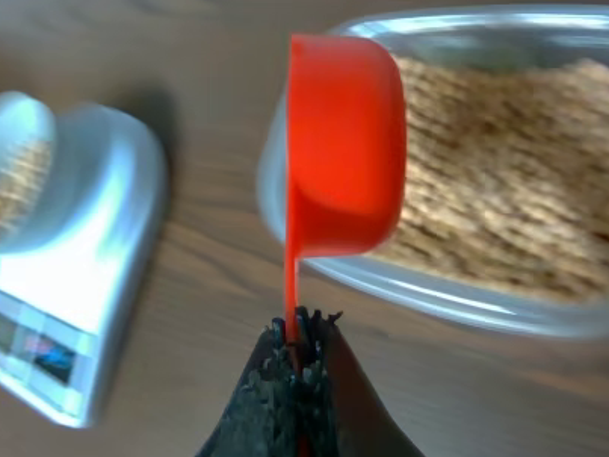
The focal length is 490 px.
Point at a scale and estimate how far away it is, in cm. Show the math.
Location: (55, 291)
Edge pixels: (22, 399), (111, 110)
Size in the image = √((111 - 22)² + (399 - 110)²) = 302 px
True size ≈ 22.1 cm
Distance from the camera = focal length × true size / size in the image = 490 × 22.1 / 302 = 35.9 cm
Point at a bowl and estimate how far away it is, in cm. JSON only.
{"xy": [484, 37], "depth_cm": 20.4}
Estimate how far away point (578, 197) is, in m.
0.181
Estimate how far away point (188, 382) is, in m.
0.301
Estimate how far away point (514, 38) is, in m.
0.197
